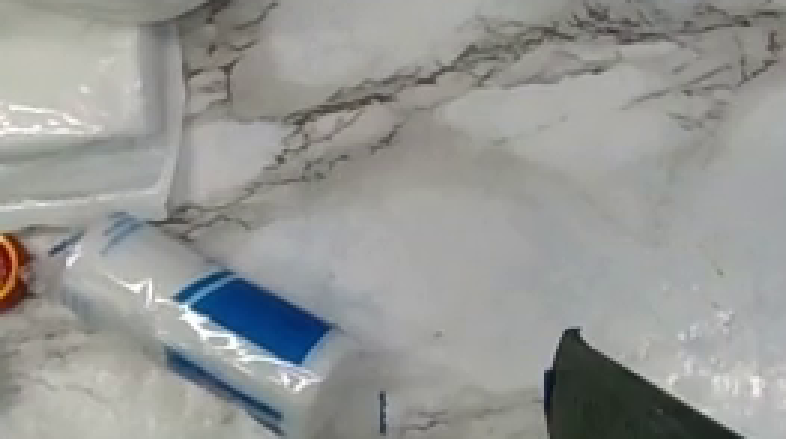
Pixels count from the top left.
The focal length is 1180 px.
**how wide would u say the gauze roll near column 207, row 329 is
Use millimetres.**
31 millimetres or so.

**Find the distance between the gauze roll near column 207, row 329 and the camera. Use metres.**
The camera is 0.313 metres from the gauze roll near column 207, row 329.

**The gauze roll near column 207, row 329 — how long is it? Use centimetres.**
10.2 centimetres.

